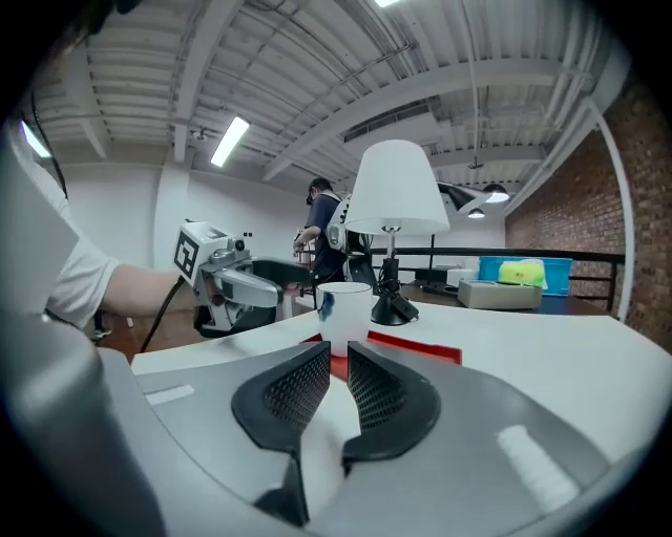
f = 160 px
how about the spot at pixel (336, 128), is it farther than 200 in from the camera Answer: no
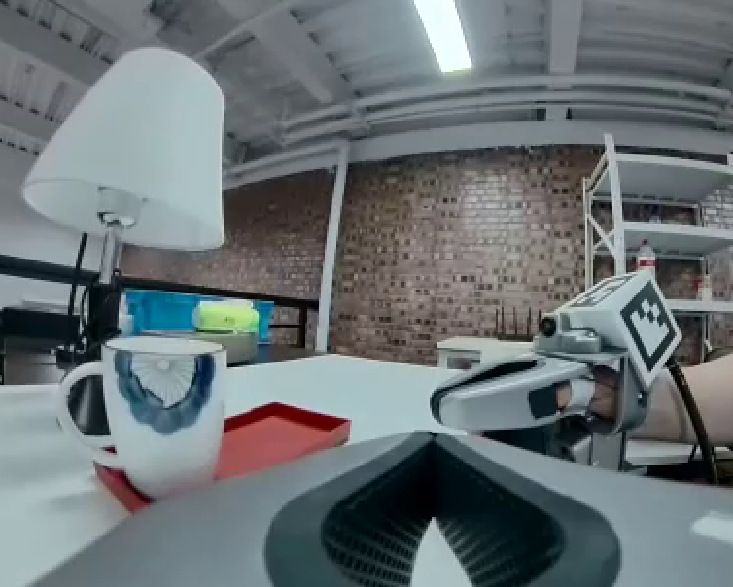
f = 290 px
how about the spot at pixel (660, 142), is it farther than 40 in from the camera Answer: yes
